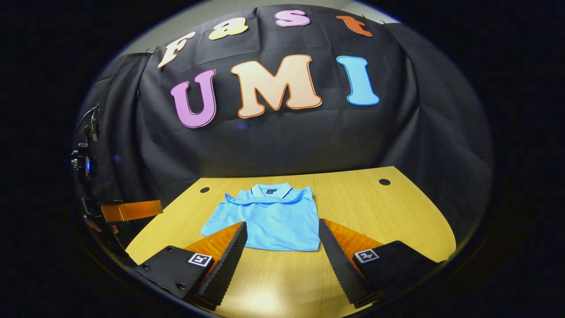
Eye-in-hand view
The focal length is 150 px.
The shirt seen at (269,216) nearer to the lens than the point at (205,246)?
no
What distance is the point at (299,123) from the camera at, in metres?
0.565m
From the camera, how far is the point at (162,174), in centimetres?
60.0cm
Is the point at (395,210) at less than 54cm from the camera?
yes
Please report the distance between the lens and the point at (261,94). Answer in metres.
0.517m
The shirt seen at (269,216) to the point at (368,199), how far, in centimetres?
33.5cm
